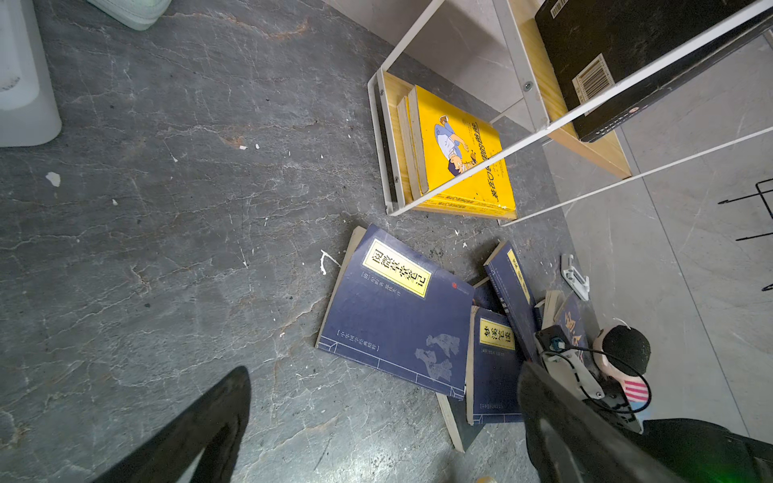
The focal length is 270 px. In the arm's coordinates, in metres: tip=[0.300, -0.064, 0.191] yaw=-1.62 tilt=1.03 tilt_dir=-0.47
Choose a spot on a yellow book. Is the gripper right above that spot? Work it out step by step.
Yellow book: at (455, 141)
Spot straight below the gripper: (262, 374)
Gap right in the image: about 0.204 m
Gap up in the image: about 0.287 m
Image right, in the arm's axes = (cos(yaw), sin(yaw)) = (cos(-1.62), sin(-1.62)) = (-0.049, -0.999)
Image up, in the arm's axes = (-sin(yaw), cos(yaw)) = (0.999, -0.049)
Move = gap right * image right + gap up * image up = 0.204 * (-0.049, -0.999) + 0.287 * (0.999, -0.049) = (0.277, -0.218) m
Target = tip + move = (0.300, -0.064) + (0.277, -0.218) = (0.577, -0.282) m
Distance to move = sqrt(0.277^2 + (-0.218)^2) = 0.352 m
Lined up (within 0.02 m)? 0.352 >= 0.02, so no
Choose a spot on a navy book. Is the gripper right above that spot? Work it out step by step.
Navy book: at (395, 324)
Spot straight below the gripper: (262, 374)
Gap right in the image: about 0.128 m
Gap up in the image: about 0.044 m
Image right, in the arm's axes = (cos(yaw), sin(yaw)) = (cos(-1.62), sin(-1.62)) = (-0.049, -0.999)
Image up, in the arm's axes = (-sin(yaw), cos(yaw)) = (0.999, -0.049)
Move = gap right * image right + gap up * image up = 0.128 * (-0.049, -0.999) + 0.044 * (0.999, -0.049) = (0.038, -0.130) m
Target = tip + move = (0.300, -0.064) + (0.038, -0.130) = (0.338, -0.194) m
Distance to move = sqrt(0.038^2 + (-0.130)^2) = 0.135 m
Lined up (within 0.02 m)? 0.135 >= 0.02, so no
